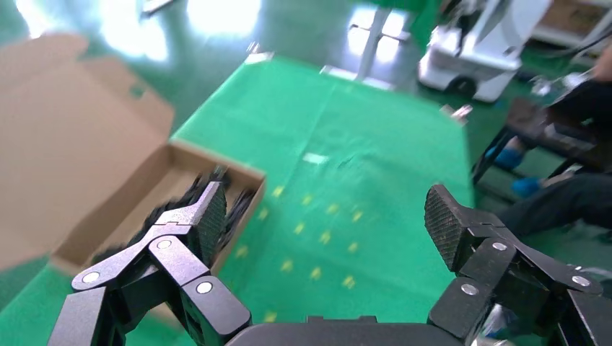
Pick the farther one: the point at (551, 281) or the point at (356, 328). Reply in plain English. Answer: Of the point at (551, 281) and the point at (356, 328), the one farther from the camera is the point at (551, 281).
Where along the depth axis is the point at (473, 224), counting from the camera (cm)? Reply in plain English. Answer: The scene depth at the point at (473, 224) is 11.8 centimeters.
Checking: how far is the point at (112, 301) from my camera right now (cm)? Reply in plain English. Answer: The point at (112, 301) is at a depth of 8.9 centimeters.
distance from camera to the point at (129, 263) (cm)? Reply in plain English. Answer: The point at (129, 263) sits 9.7 centimeters from the camera.
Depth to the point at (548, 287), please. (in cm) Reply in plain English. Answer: The point at (548, 287) appears at a camera distance of 9.3 centimeters.
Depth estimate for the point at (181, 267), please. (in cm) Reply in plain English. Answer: In camera coordinates, the point at (181, 267) has a depth of 9.2 centimeters.
